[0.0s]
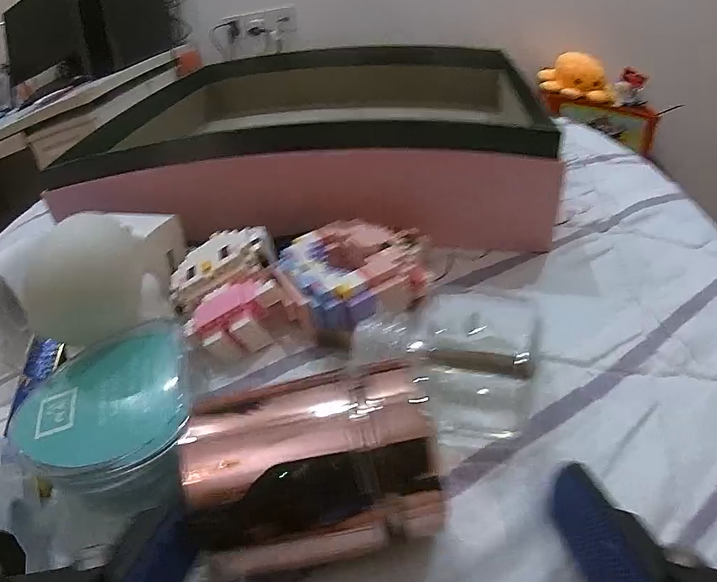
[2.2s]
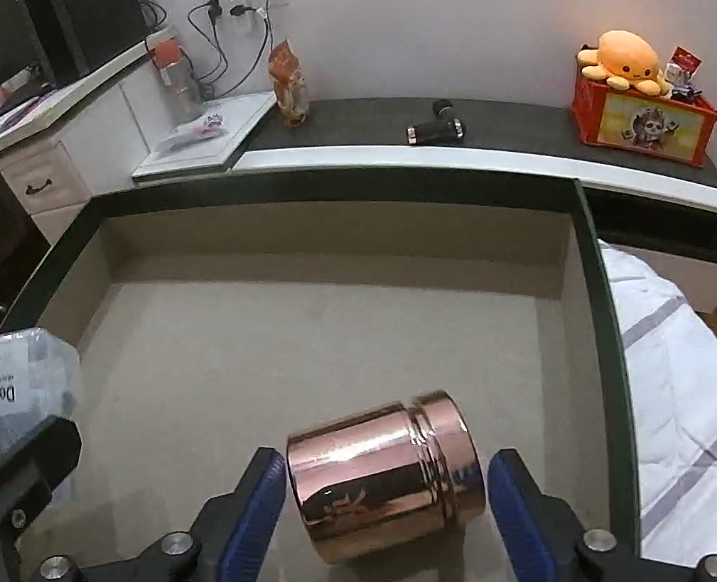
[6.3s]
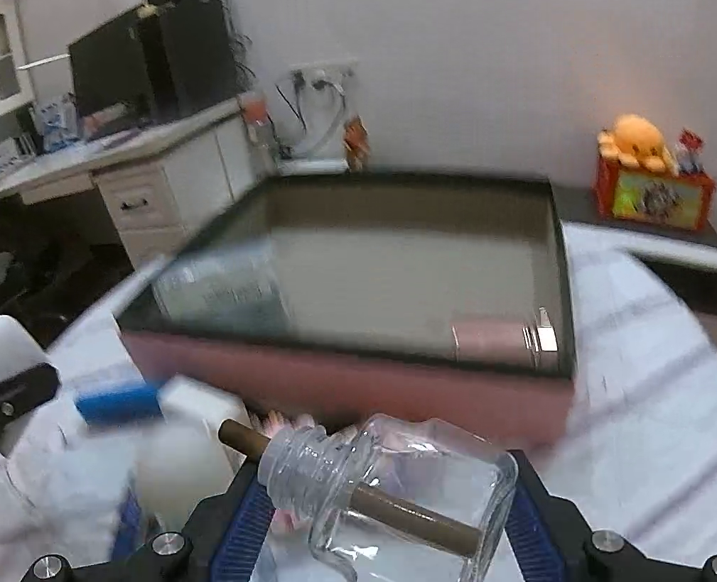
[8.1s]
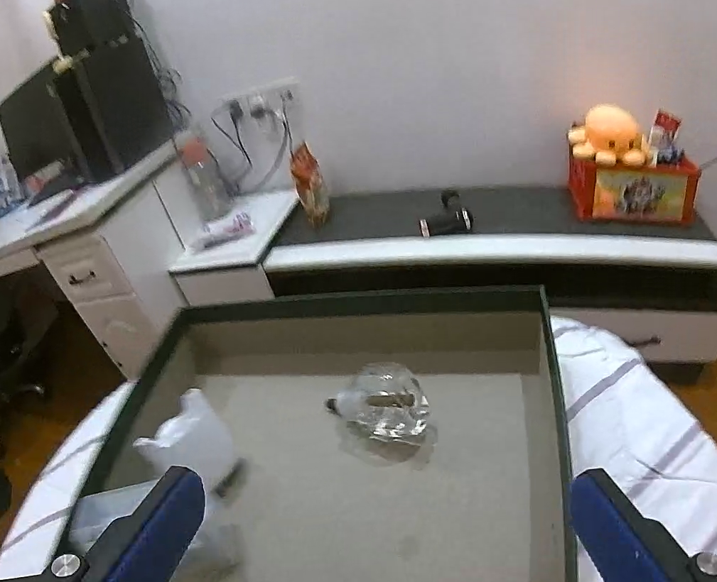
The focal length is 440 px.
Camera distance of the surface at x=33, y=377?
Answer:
67.5 inches
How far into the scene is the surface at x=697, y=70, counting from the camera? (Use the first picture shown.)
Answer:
37.0 inches
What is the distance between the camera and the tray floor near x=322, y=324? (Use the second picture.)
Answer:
8.3 inches
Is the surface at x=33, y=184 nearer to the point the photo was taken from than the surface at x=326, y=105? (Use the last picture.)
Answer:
Nope
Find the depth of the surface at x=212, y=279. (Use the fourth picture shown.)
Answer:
45.2 inches
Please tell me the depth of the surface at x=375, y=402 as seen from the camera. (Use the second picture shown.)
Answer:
7.0 inches
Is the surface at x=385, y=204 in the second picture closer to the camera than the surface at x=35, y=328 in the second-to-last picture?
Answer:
Yep
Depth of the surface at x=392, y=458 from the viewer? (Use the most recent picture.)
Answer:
9.9 inches
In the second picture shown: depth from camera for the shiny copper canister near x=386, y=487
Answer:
4.3 inches
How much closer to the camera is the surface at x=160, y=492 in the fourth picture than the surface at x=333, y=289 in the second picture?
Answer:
5.4 inches
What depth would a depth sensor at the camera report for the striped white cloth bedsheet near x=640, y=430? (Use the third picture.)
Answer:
7.7 inches
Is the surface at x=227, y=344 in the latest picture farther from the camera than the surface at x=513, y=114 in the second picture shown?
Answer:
Nope
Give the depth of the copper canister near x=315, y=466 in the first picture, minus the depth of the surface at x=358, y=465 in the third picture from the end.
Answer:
-1.2 inches
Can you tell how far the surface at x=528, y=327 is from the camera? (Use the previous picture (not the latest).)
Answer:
8.4 inches
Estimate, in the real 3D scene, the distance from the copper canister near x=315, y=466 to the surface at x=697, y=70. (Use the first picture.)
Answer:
61.3 inches
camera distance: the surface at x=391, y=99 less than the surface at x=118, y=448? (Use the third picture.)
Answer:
Nope
